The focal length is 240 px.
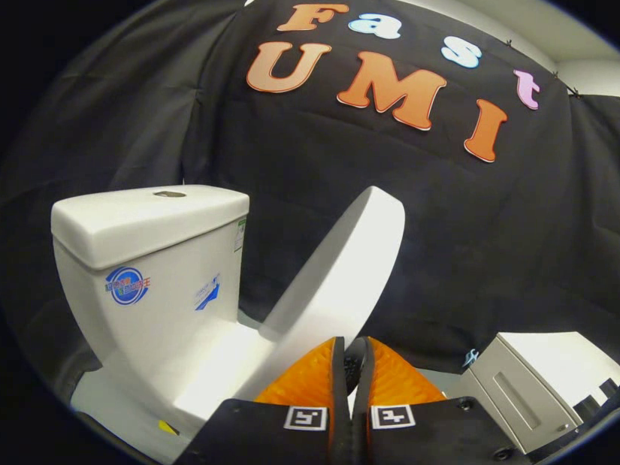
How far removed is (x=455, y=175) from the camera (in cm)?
92.0

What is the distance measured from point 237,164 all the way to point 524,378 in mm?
1416

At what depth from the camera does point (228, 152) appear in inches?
45.53

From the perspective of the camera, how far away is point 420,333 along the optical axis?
45.37 inches

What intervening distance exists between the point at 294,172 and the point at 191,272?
2.823 feet

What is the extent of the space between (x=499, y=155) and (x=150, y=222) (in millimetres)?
1291

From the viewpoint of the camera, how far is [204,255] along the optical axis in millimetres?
365

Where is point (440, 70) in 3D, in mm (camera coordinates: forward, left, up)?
(774, -573, 923)

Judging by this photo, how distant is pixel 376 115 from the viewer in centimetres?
92.9

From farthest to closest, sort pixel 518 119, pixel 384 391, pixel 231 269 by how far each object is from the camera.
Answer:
pixel 518 119
pixel 231 269
pixel 384 391

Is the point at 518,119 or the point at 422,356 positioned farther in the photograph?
the point at 422,356

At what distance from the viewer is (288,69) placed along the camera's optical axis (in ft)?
3.100

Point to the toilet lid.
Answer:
(343, 270)

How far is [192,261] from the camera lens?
0.326 meters

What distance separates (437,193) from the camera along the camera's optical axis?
96.4cm

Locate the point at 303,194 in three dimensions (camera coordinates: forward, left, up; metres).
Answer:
(1.108, 0.031, 0.202)

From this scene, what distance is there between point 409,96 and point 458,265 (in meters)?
0.968

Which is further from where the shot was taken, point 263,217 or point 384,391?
point 263,217
